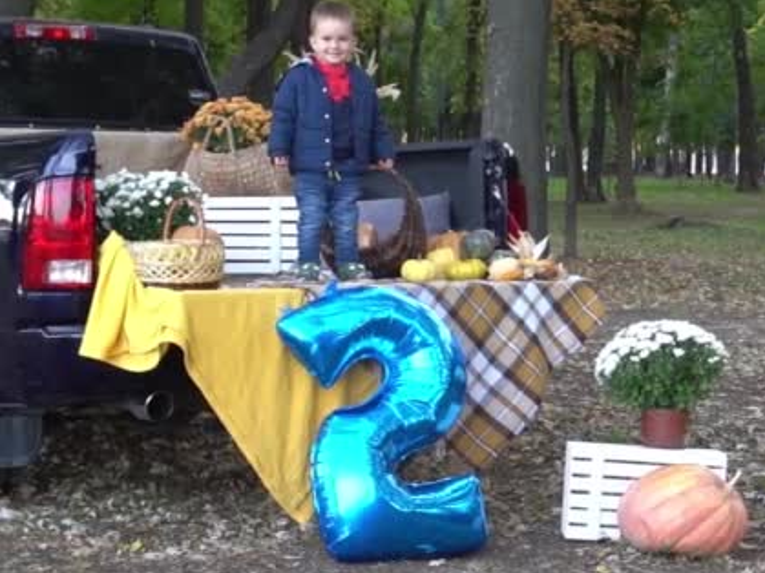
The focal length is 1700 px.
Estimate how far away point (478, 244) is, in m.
7.000
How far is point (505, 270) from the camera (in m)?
6.699
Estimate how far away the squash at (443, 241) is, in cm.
718.0
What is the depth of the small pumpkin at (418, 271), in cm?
662.1
